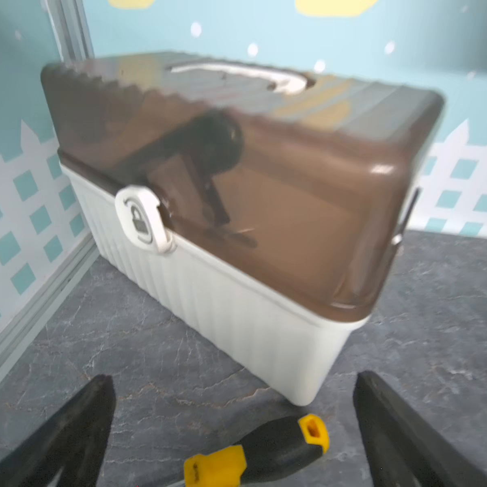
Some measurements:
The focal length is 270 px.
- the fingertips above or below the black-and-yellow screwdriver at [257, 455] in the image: Above.
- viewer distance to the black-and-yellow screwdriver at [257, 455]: 191 mm.
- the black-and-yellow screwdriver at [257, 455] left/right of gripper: Right.
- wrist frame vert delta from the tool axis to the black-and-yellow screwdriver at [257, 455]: Down 127 mm.
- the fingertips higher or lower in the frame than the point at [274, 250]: Lower.
